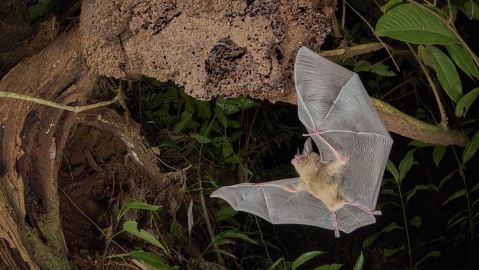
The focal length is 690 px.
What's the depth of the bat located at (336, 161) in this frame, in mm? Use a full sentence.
From the viewpoint of this photo, the bat located at (336, 161) is 781 millimetres away.
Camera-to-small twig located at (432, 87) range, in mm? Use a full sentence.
The scene depth at the small twig located at (432, 87) is 834 millimetres.
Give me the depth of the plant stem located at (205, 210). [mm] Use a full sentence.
From the lens, the plant stem located at (205, 210) is about 1044 millimetres away.
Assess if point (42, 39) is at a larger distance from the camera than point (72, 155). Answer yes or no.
no
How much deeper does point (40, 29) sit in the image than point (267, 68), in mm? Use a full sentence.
Point (40, 29) is farther from the camera than point (267, 68) by 149 millimetres.
